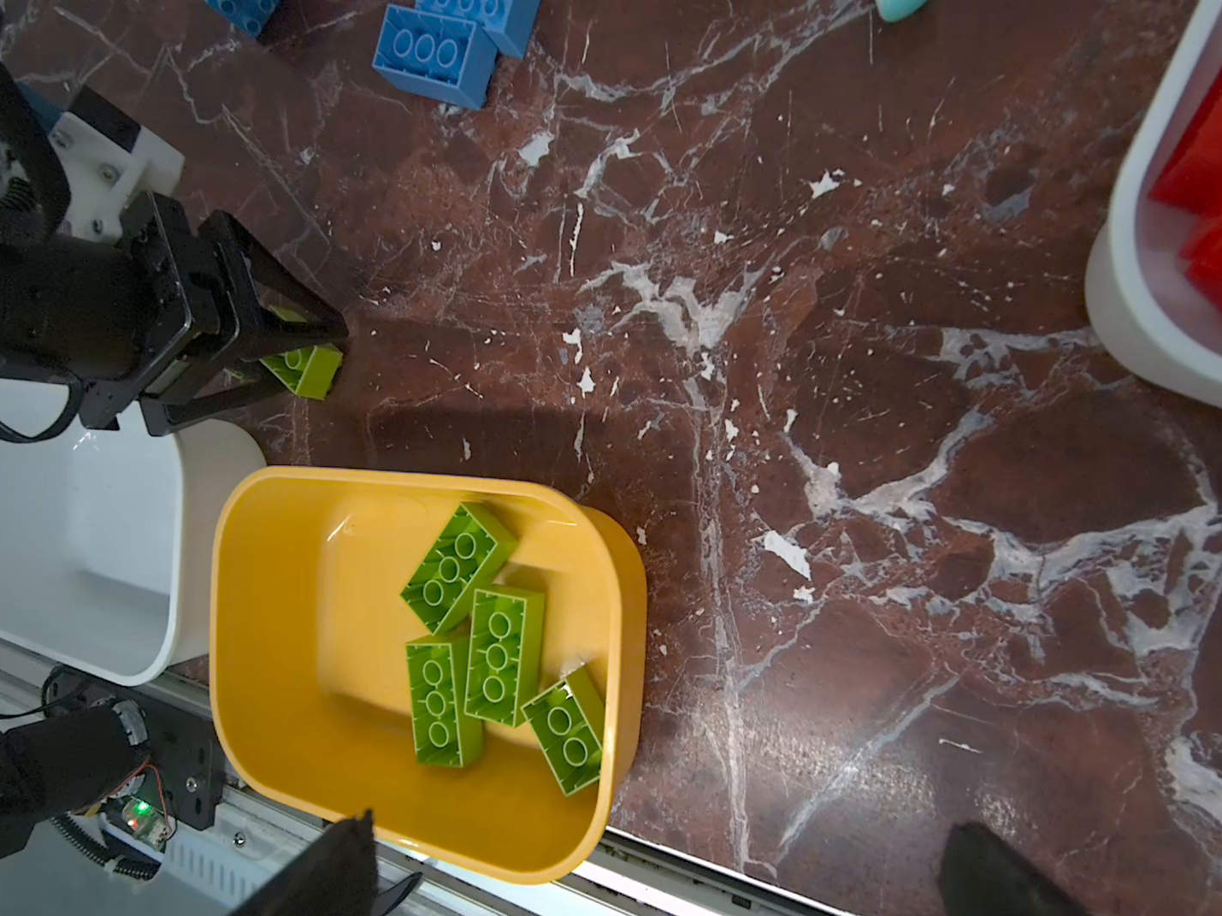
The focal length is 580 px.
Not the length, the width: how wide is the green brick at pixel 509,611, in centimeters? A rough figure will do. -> 4 cm
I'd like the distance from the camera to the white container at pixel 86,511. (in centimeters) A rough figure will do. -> 46 cm
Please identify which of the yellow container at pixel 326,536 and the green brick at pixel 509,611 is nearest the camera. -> the green brick
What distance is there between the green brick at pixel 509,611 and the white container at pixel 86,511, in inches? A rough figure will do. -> 16 in
